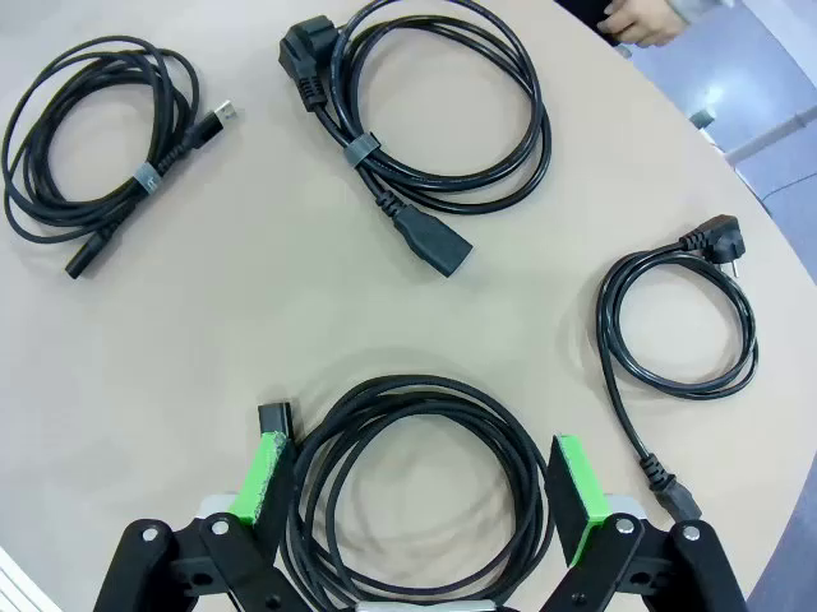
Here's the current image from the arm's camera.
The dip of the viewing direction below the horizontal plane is 78 deg.
